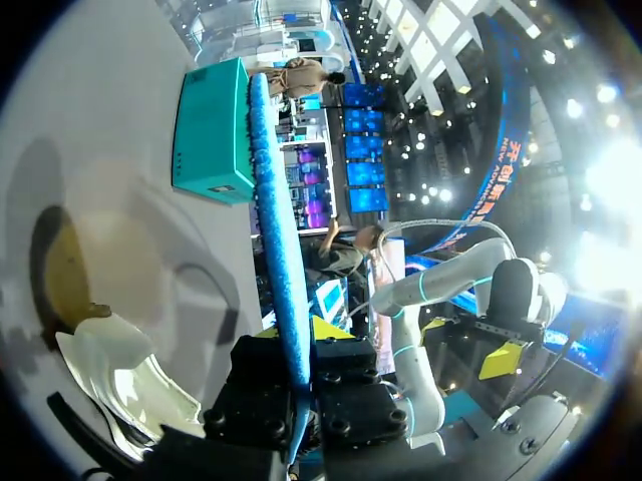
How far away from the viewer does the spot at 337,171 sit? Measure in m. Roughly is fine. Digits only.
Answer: 5.74
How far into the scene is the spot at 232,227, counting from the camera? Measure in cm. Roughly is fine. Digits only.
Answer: 71
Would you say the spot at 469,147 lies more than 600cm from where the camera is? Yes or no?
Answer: No.
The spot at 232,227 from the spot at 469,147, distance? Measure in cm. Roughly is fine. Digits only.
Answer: 476
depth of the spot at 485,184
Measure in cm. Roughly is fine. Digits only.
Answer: 308
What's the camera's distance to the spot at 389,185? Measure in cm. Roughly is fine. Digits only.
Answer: 580
